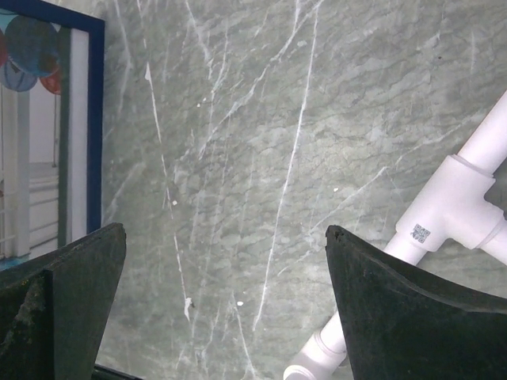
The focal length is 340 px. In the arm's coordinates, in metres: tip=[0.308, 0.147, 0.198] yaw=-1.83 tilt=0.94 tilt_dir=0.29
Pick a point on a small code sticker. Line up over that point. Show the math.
Small code sticker: at (419, 233)
Spot straight below the gripper: (355, 191)
Error right in the picture ~ 0.056 m
Error up in the picture ~ -0.024 m
Picture right, in the arm's axes = (cos(yaw), sin(yaw)) = (cos(-1.83), sin(-1.83)) = (-0.256, -0.967)
Picture up, in the arm's axes = (-sin(yaw), cos(yaw)) = (0.967, -0.256)
Move = error right * picture right + error up * picture up = 0.056 * (-0.256, -0.967) + (-0.024) * (0.967, -0.256) = (-0.038, -0.048) m
Goal = tip + move = (0.308, 0.147) + (-0.038, -0.048) = (0.270, 0.099) m
Distance to move = sqrt((-0.038)**2 + (-0.048)**2) = 0.061 m
Already lined up (within 0.02 m)? 0.061 >= 0.02, so no
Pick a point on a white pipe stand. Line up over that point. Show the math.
White pipe stand: at (449, 213)
Spot straight below the gripper: (355, 191)
Error right in the picture ~ 0.074 m
Error up in the picture ~ -0.007 m
Picture right, in the arm's axes = (cos(yaw), sin(yaw)) = (cos(-1.83), sin(-1.83)) = (-0.256, -0.967)
Picture up, in the arm's axes = (-sin(yaw), cos(yaw)) = (0.967, -0.256)
Move = error right * picture right + error up * picture up = 0.074 * (-0.256, -0.967) + (-0.007) * (0.967, -0.256) = (-0.026, -0.070) m
Goal = tip + move = (0.308, 0.147) + (-0.026, -0.070) = (0.282, 0.077) m
Distance to move = sqrt((-0.026)**2 + (-0.070)**2) = 0.075 m
Already lined up (within 0.02 m)? 0.075 >= 0.02, so no
